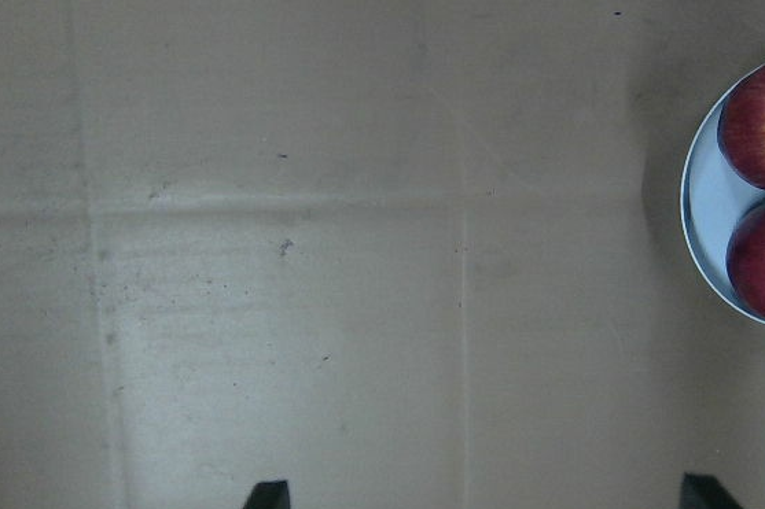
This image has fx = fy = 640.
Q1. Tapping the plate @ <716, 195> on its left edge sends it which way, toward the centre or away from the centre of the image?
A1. away from the centre

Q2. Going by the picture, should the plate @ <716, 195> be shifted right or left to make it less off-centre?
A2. left

